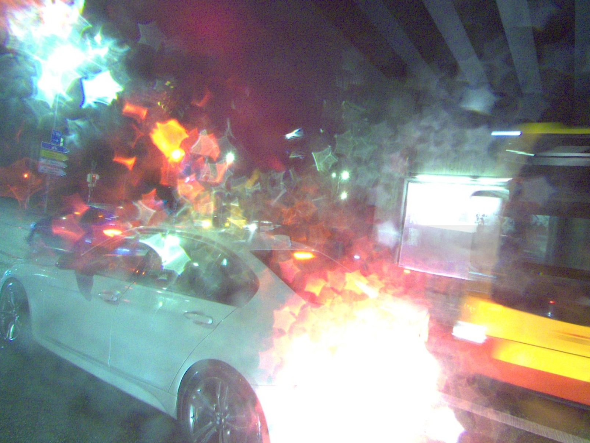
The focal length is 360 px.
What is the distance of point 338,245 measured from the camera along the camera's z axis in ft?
39.3

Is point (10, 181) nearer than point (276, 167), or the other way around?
point (276, 167)

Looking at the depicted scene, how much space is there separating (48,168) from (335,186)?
2305cm

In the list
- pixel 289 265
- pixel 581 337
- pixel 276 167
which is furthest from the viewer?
pixel 276 167

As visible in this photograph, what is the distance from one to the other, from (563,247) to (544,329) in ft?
2.59

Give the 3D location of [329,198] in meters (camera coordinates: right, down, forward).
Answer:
(3.57, -2.35, 38.01)

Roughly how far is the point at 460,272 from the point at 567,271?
270 inches

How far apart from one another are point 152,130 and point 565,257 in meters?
68.2

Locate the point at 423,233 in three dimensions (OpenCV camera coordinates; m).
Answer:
(3.72, 0.32, 10.52)

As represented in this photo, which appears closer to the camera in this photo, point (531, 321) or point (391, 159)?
point (531, 321)

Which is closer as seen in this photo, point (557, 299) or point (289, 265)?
point (289, 265)

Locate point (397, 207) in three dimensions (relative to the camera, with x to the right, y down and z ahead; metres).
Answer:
(3.09, -0.42, 11.03)

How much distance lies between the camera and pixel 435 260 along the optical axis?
33.9 ft

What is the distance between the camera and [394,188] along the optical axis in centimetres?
1113

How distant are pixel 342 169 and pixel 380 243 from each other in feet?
96.1

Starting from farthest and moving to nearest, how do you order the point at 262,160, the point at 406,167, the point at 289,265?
the point at 262,160 > the point at 406,167 > the point at 289,265

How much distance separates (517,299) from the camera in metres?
3.65

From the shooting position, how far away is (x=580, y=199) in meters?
3.55

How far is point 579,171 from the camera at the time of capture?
3.51 m

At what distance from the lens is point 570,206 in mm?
3457

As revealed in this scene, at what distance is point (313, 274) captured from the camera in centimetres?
288

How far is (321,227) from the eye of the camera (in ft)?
54.4

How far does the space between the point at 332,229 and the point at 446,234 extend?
6.09 meters
